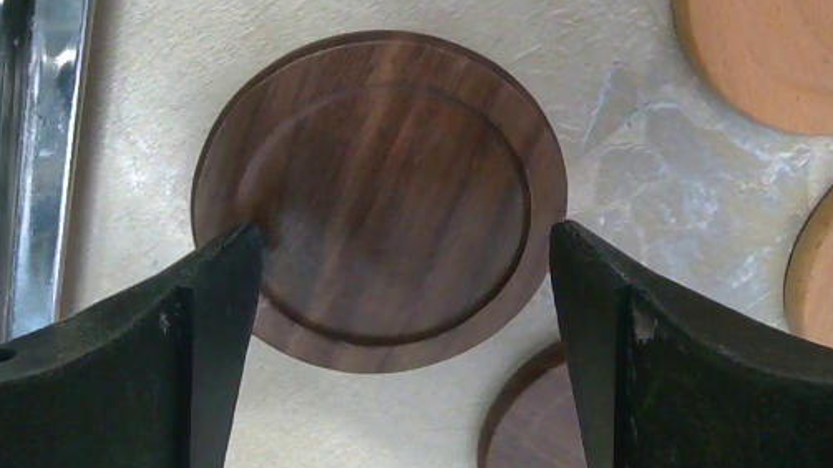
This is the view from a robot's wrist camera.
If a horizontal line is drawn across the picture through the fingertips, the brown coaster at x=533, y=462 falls below it.
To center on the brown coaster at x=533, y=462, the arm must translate right.
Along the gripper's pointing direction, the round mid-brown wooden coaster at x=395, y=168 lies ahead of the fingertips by 0.011 meters.
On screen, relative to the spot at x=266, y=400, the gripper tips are higher.
